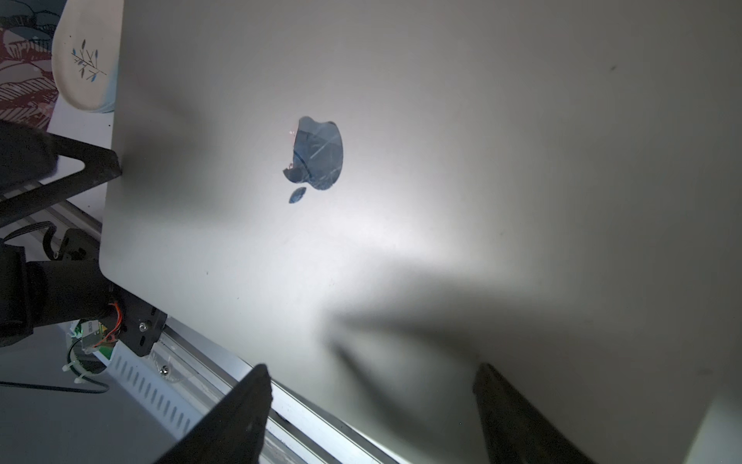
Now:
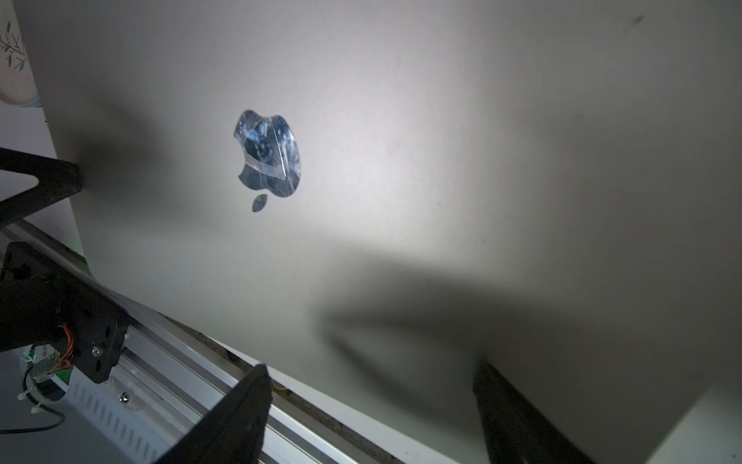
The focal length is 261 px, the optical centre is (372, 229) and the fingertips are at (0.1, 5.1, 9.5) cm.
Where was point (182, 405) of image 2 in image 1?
[216, 378]
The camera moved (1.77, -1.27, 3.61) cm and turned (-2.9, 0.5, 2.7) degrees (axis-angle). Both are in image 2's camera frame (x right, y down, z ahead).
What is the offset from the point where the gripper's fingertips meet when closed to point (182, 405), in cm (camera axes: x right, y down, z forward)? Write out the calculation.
Match in image 1: (216, 378)
Lens distortion: small
Without the rotation = (216, 378) rotated by (2.9, -0.5, -2.7) degrees = (224, 369)
Shift in x = 224 − 182 = 42 px
Pixels from centre = 224 − 372 = -148 px
Depth = (focal length × move right − pixels from centre × move ahead) / shift = (261 × 1.77 − (-148) × 3.61) / 42 = (461.97 − (-534.28)) / 42 = 996.25 / 42 = 23.7 cm
Right of the camera ≈ -17.3 cm
Down from the camera ≈ 15.0 cm
From the fingertips = (right, down, depth) − fingertips = (-17.3, 15.0, 23.7) − (0.1, 5.1, 9.5) = (-17.4, 9.9, 14.2) cm
Would the fingertips close on that exact spot? no
